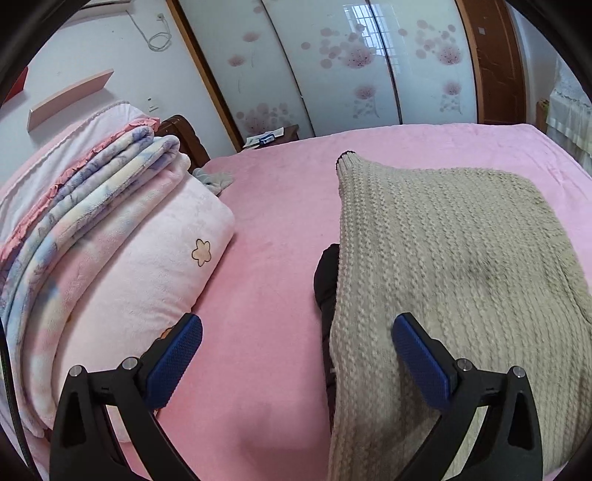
Does the small grey cloth at <215, 180> fall at a range of less than 0.4m from the camera? True or false?

False.

Roughly how far is the spot at <141, 340> from the pink bed at <274, 207> in the actual scene? Use m.

0.448m.

The spot at <220, 65> and the pink bed at <274, 207>: which of them is farther from the lens?

The spot at <220, 65>.

So how far away from us is the spot at <259, 107> in this picture? Use m.

1.445m.

is the camera less than 1m away from the spot at <254, 267>
True or false?

True.

Depth of the spot at <257, 337> from the viewer? Use m.

0.337m.

